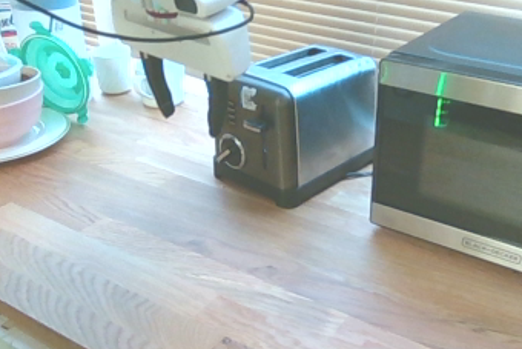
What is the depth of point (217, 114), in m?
0.764
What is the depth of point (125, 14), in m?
0.747
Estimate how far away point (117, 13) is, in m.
0.753
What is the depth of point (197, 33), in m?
0.692
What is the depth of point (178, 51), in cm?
72.4
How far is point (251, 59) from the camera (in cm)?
70.4
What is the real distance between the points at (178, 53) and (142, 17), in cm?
6.5
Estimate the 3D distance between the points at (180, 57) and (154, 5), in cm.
7.6
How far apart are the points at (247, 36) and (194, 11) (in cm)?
6.8
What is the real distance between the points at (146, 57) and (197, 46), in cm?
11.3
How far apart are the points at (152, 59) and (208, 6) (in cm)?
16.6
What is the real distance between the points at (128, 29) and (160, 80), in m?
0.073
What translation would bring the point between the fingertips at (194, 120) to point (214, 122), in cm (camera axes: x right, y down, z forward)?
3.3, 0.7, -4.2
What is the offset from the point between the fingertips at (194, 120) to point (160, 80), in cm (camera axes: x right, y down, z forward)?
-3.9, -4.9, -2.2
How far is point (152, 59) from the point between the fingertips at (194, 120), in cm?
9.4
